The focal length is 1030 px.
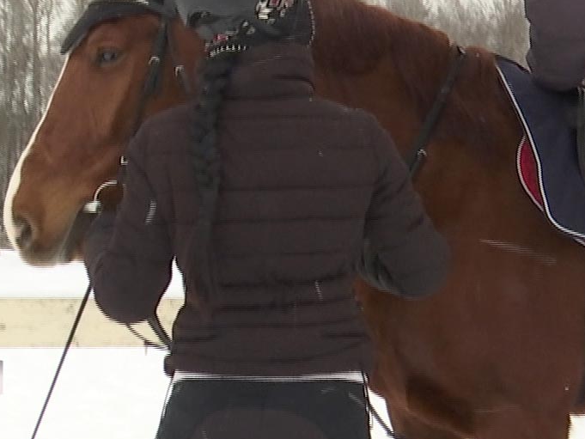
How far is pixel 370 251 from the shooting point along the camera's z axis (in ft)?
6.70

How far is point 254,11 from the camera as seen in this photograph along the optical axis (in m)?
1.87

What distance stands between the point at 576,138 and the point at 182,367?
3.69 feet

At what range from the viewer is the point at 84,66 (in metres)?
2.52

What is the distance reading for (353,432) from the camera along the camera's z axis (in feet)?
6.09

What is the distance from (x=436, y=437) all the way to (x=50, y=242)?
1.08 meters

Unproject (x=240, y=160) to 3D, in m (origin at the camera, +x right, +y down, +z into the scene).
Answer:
(-0.09, -0.10, 1.78)

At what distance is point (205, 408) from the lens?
185 centimetres

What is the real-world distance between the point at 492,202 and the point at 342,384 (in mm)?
775

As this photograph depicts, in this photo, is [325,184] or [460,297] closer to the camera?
[325,184]

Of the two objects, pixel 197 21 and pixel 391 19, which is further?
pixel 391 19

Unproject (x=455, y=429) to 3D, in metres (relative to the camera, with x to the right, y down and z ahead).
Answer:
(0.39, 0.50, 2.46)

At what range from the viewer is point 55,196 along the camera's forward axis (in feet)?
8.06

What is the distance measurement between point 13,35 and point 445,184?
29.3 meters

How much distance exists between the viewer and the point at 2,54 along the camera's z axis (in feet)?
99.5

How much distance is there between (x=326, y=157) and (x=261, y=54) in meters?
0.22

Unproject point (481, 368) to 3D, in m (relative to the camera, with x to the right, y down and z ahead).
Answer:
(0.43, 0.34, 2.35)

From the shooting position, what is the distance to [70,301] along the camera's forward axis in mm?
3656

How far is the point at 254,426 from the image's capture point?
1806 mm

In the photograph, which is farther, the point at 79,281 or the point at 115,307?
the point at 79,281

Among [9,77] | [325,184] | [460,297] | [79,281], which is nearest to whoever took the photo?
[325,184]

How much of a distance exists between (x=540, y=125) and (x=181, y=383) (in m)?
1.07

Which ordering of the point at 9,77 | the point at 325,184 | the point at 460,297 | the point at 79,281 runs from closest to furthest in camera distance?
the point at 325,184 < the point at 460,297 < the point at 79,281 < the point at 9,77
